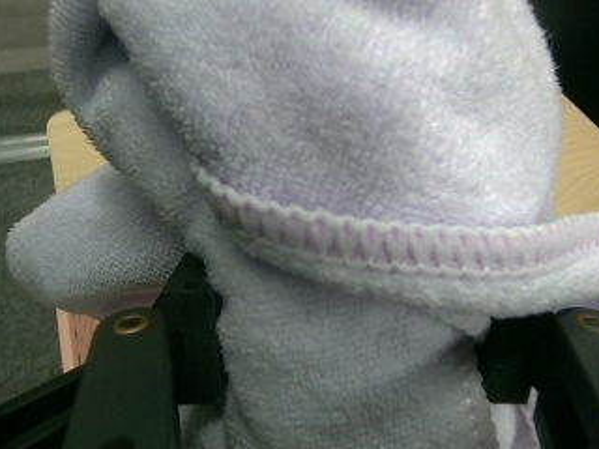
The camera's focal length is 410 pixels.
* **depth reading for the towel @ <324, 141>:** 62mm
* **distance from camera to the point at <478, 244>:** 62mm
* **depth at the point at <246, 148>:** 64mm
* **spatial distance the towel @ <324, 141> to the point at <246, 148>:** 12mm
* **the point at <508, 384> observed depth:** 77mm
